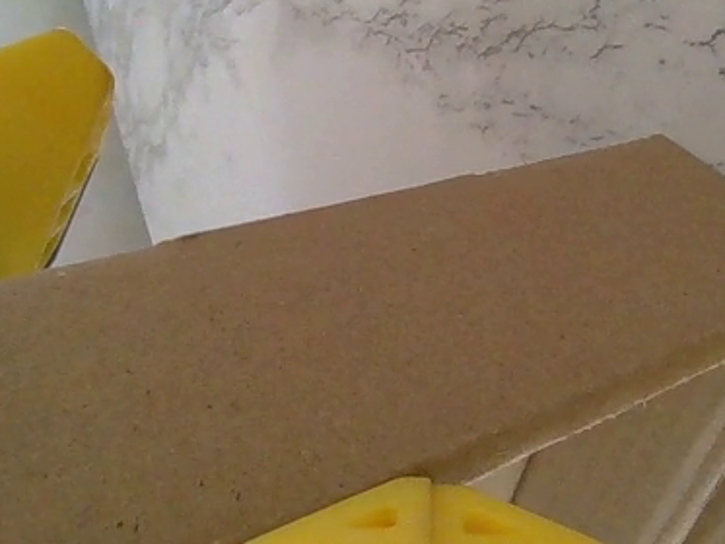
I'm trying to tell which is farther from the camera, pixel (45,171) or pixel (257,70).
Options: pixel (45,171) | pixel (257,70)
pixel (257,70)

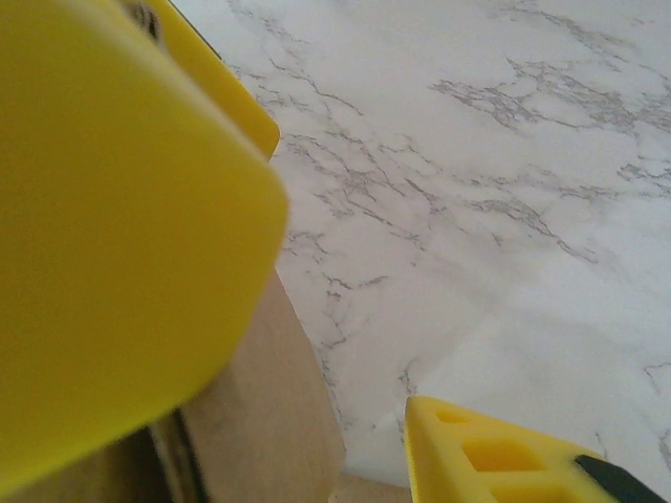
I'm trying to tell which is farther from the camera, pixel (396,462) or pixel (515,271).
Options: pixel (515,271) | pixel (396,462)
pixel (515,271)

